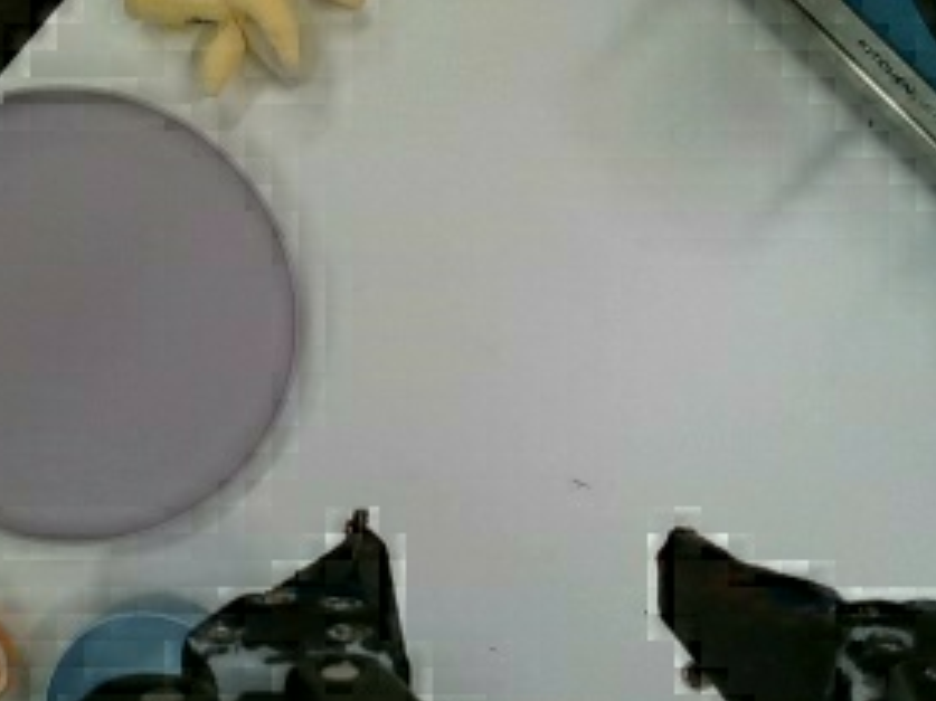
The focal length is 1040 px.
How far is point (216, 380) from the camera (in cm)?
52.3
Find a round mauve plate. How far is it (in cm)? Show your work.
Position in the image: (68, 310)
Edges: (72, 92), (72, 538)
Span in pixels = 538 − 92 = 446 px
Physical span ≈ 22.2 cm
Distance = focal length × physical span ÷ span in pixels = 1040 × 22.2 ÷ 446 = 51.8 cm
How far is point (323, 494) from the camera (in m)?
0.538
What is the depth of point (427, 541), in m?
0.544
